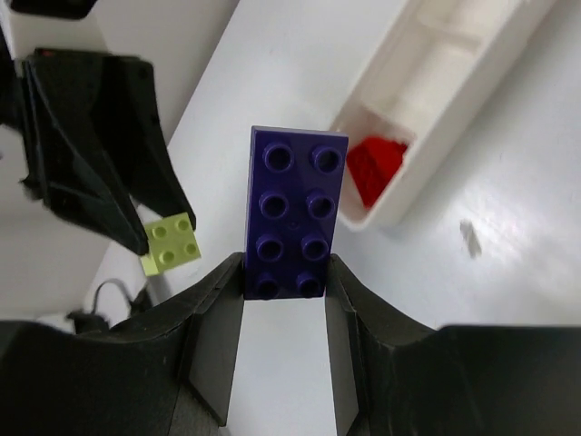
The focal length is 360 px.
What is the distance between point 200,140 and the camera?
0.625 metres

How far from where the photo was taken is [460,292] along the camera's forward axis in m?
0.298

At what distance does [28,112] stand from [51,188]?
0.152ft

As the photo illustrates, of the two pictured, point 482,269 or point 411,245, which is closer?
point 482,269

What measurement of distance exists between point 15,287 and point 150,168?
0.729 metres

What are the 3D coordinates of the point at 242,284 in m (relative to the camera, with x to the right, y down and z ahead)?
(-0.021, 0.026, 0.136)

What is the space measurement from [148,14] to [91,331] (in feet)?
1.631

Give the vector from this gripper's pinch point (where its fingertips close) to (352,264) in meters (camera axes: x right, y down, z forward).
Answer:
(0.063, 0.033, 0.225)

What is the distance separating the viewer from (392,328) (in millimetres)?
73

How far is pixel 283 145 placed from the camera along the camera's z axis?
0.387ft

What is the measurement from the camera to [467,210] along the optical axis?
304 mm

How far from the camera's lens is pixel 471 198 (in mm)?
303

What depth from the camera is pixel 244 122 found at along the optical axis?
544 mm

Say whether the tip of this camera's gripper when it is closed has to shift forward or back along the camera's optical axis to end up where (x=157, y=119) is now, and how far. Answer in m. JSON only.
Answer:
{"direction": "forward", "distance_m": 0.098}

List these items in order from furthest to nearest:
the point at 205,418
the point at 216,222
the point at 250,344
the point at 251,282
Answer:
the point at 216,222, the point at 250,344, the point at 251,282, the point at 205,418

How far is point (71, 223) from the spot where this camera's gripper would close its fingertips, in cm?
16.6

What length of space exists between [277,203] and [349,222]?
19.1cm

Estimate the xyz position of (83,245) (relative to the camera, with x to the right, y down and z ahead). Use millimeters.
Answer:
(-470, 66, 771)

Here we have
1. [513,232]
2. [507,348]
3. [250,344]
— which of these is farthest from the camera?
[250,344]

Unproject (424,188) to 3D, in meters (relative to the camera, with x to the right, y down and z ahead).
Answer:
(0.118, -0.025, 0.333)

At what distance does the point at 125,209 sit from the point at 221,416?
147 millimetres

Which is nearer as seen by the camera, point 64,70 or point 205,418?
point 205,418

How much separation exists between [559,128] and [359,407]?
0.964 ft

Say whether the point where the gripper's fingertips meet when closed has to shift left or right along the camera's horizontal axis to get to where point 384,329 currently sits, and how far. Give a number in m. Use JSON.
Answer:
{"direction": "right", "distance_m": 0.024}

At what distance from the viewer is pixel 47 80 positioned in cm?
19.2

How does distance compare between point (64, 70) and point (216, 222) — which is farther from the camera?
point (216, 222)

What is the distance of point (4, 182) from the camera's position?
0.609 metres
